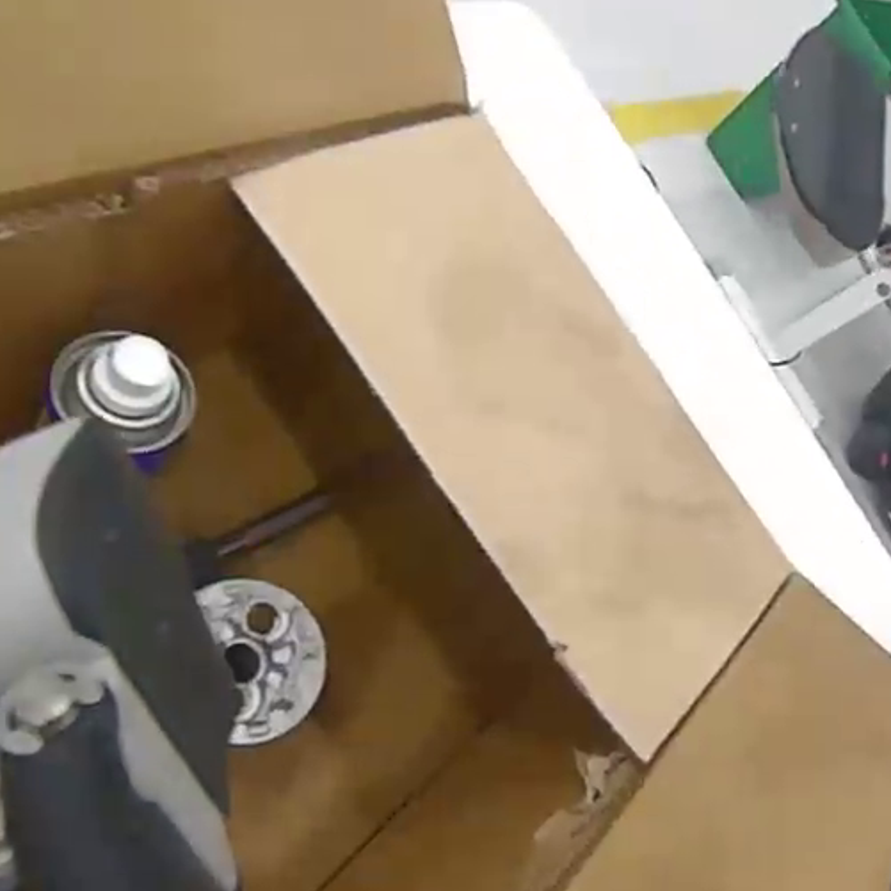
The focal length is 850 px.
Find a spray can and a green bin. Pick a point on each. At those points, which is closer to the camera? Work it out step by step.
Spray can: pixel (114, 377), depth: about 26.1 cm
Green bin: pixel (881, 25), depth: about 187.7 cm
Compare the depths: 26.1 < 187.7
Answer: spray can
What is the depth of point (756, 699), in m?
0.297
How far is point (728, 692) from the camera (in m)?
0.295
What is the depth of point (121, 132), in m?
0.236
